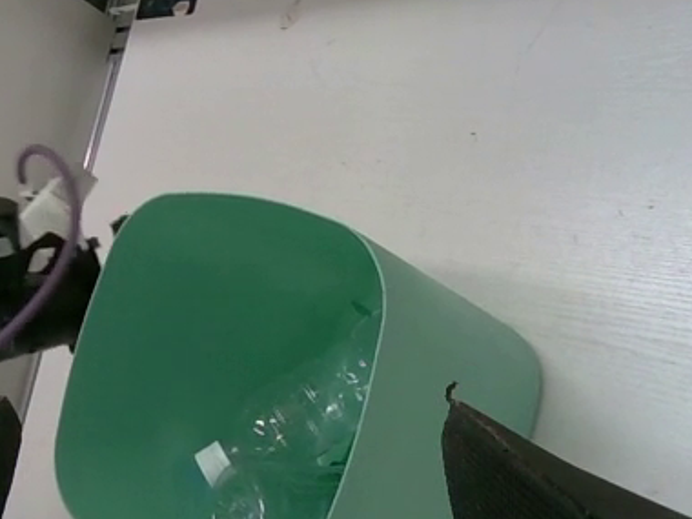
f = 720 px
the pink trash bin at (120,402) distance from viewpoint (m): Not found
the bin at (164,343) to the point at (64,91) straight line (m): 0.605
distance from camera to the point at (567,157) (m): 0.563
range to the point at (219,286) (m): 0.476
